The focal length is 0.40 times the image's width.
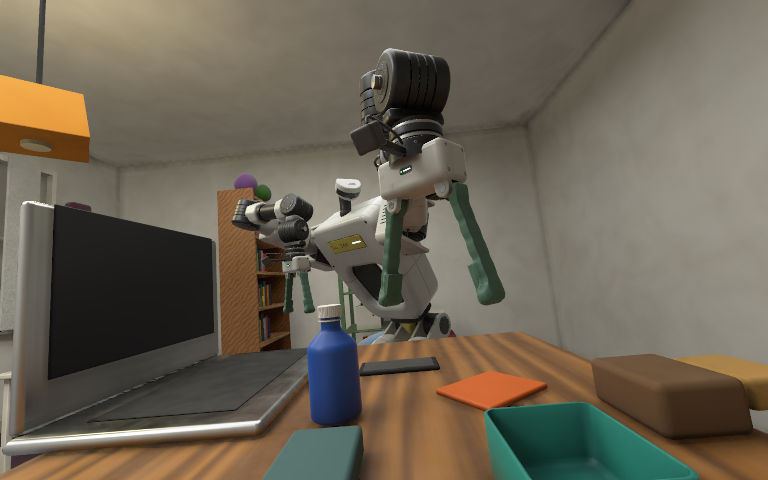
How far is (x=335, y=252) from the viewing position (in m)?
1.339

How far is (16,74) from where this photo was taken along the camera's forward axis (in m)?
2.384

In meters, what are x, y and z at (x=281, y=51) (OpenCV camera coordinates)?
(-0.760, -1.397, 2.401)

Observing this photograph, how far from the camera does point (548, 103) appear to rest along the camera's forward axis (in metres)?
3.460

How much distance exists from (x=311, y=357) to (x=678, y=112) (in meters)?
2.597

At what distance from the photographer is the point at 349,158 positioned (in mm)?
4052

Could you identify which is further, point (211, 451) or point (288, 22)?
point (288, 22)

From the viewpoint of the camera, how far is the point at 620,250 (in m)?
2.575

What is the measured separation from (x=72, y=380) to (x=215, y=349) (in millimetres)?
366

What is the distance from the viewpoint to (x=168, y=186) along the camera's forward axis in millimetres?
4106

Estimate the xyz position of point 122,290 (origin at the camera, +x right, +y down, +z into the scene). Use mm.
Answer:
(-449, 87, 556)

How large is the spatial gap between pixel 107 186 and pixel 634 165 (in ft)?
17.831

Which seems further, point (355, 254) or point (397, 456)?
point (355, 254)

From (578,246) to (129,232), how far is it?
3.489m

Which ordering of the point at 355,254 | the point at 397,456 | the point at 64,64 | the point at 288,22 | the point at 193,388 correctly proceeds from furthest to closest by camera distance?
the point at 64,64 > the point at 288,22 > the point at 355,254 > the point at 193,388 > the point at 397,456

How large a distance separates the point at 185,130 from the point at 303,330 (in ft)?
8.272

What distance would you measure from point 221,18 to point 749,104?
295.7 cm

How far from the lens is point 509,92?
3.244 meters

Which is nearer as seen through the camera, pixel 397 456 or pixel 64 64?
pixel 397 456

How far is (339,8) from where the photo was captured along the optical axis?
2075mm

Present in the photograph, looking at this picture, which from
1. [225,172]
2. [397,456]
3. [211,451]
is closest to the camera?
[397,456]

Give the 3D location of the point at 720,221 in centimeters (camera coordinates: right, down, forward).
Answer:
(183.9, -10.1, 176.9)

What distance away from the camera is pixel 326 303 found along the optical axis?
3.842m
